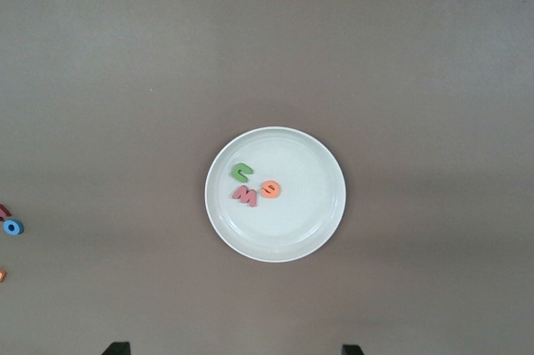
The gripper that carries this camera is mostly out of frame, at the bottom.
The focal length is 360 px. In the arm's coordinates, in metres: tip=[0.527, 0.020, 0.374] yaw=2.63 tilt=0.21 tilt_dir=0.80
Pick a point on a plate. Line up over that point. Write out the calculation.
Plate: pixel (288, 230)
Spot straight below the gripper: (266, 183)
Error right in the picture ≈ 0.034 m
Error up in the picture ≈ -0.074 m
Picture right, in the arm's axes = (cos(yaw), sin(yaw)) = (cos(2.63), sin(2.63)) = (-0.872, 0.490)
Picture up, in the arm's axes = (-sin(yaw), cos(yaw)) = (-0.490, -0.872)
Move = error right × picture right + error up × picture up = 0.034 × (-0.872, 0.490) + (-0.074) × (-0.490, -0.872) = (0.007, 0.081) m
Goal = tip + move = (0.527, 0.020) + (0.007, 0.081) = (0.534, 0.101) m
Distance to move = √(0.007² + 0.081²) = 0.081 m
Lined up before moving (within 0.02 m)? 0.081 ≥ 0.02, so no
